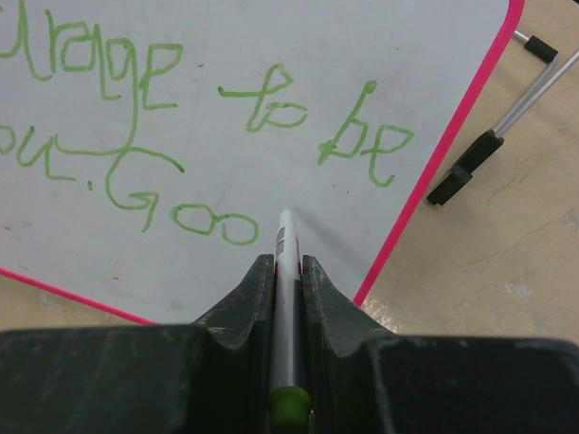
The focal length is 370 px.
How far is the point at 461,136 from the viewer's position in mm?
307

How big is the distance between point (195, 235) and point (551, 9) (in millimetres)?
357

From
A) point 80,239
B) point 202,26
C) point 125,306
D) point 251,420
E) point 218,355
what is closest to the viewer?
point 218,355

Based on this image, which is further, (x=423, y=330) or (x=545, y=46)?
(x=545, y=46)

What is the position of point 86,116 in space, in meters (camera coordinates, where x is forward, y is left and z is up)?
(0.214, 0.117, 0.058)

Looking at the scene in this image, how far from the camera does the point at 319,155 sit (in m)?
0.208

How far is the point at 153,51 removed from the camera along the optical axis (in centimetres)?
19.4

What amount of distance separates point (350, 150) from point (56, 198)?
190 millimetres

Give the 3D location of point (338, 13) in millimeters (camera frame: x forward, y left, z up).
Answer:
(177, -24, 97)

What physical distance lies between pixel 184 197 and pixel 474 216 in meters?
0.220

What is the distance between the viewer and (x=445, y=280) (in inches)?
11.22

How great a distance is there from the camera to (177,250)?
246 millimetres

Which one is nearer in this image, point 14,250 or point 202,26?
point 202,26

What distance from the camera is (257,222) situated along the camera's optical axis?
0.230 metres

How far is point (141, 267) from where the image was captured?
25.6cm

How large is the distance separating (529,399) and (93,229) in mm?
264

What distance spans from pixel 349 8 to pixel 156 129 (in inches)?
4.74

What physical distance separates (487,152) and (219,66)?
0.200m

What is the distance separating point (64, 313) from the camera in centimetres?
31.1

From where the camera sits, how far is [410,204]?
8.46 inches

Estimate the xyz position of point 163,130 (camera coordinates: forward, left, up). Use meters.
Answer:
(0.212, 0.072, 0.049)

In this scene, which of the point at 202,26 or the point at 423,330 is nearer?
the point at 202,26

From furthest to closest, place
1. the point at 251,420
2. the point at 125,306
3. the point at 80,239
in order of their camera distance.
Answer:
the point at 125,306 > the point at 80,239 > the point at 251,420
